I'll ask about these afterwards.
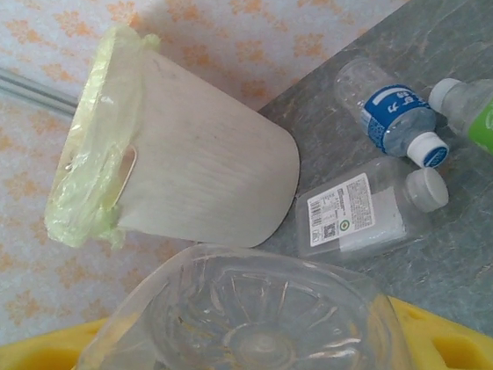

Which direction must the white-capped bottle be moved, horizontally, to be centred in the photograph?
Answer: left
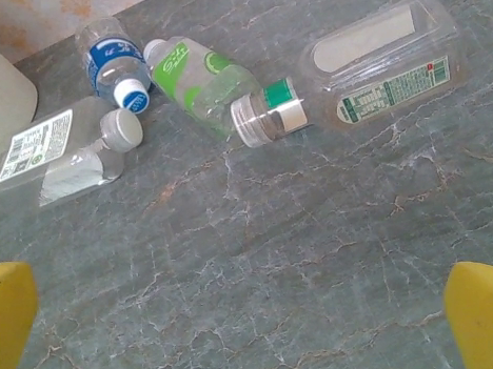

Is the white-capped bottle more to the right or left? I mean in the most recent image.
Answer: right
